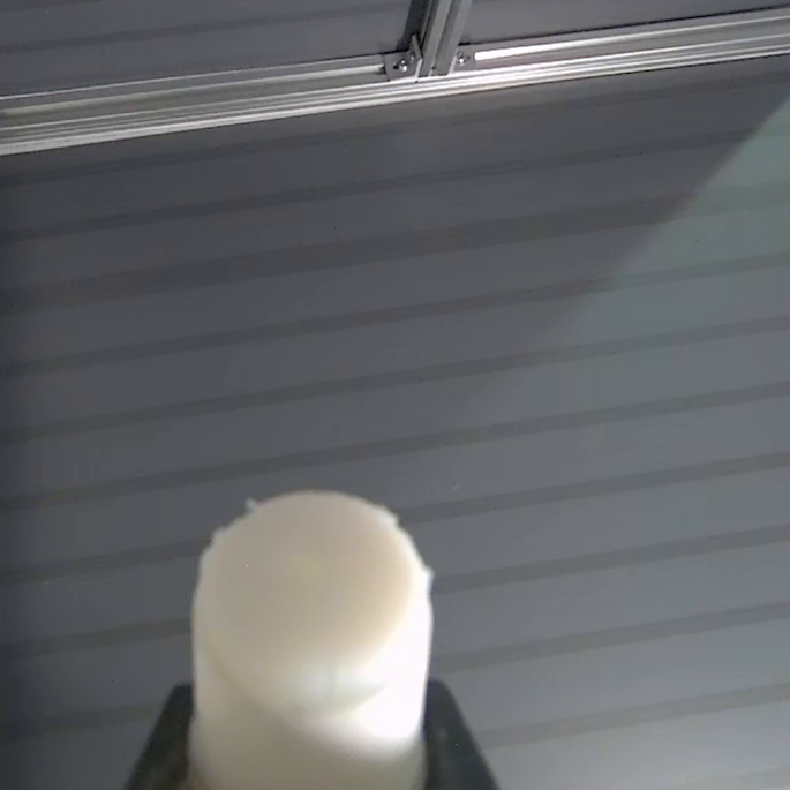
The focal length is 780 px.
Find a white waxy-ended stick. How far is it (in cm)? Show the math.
Pixel: (314, 615)
Opposite edges: (190, 733), (422, 739)
Size in pixels = √((422 - 190)² + (739 - 733)²) = 232 px
Real size ≈ 2.2 cm
Distance from the camera = focal length · real size / size in pixels = 780 · 2.2 / 232 = 7.4 cm
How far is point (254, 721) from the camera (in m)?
0.071
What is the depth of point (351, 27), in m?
0.726
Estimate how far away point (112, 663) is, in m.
0.645
